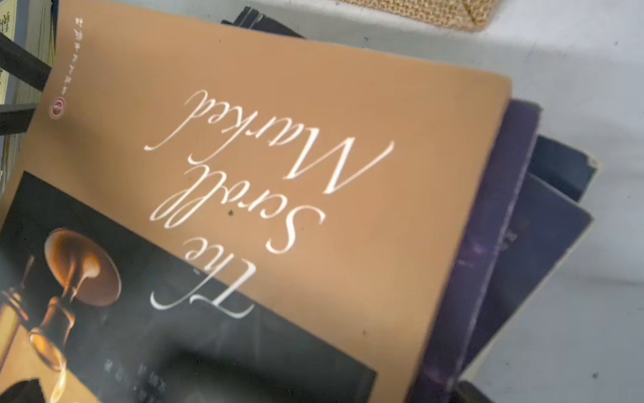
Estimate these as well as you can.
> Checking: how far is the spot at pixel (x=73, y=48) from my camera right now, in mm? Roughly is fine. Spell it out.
One hundred twenty-nine millimetres
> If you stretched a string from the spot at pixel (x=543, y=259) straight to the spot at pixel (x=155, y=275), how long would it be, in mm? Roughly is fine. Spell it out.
Ninety-six millimetres
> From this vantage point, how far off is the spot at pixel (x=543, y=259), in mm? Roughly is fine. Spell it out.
One hundred seven millimetres
